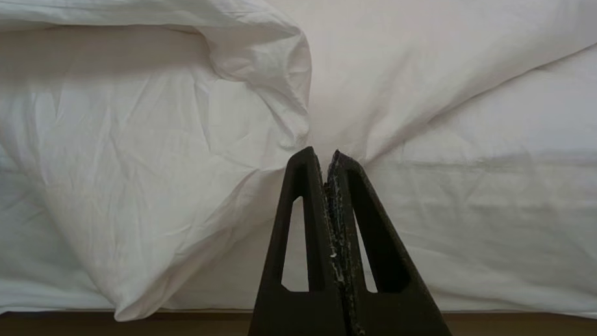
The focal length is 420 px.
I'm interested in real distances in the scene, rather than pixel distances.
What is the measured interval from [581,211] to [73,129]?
20.05 inches

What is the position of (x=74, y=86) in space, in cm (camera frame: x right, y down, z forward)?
(-19.0, -6.9, 35.5)

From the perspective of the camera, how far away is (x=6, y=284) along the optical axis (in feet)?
1.728

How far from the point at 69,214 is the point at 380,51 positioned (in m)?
0.312

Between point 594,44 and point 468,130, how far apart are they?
267 millimetres

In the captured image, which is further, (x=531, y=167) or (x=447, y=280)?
(x=447, y=280)

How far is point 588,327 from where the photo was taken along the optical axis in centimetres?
67.1

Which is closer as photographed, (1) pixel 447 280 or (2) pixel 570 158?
(2) pixel 570 158

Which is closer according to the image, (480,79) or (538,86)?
(480,79)

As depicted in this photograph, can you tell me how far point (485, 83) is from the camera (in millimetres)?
429

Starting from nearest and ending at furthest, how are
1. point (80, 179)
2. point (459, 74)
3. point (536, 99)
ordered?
point (80, 179)
point (459, 74)
point (536, 99)

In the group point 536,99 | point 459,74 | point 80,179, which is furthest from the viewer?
point 536,99

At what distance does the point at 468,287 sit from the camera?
50.2cm

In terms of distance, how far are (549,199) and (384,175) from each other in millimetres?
180

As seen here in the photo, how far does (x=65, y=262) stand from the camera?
0.509 m

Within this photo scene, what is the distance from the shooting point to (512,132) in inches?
16.98

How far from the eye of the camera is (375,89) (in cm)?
40.1

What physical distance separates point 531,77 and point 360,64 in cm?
21.2

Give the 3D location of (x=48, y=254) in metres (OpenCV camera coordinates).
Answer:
(-0.304, 0.105, 0.502)

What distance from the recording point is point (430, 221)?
17.66 inches

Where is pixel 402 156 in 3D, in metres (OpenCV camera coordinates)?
(0.103, -0.011, 0.421)

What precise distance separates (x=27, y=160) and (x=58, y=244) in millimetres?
184

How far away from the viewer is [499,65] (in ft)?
1.416
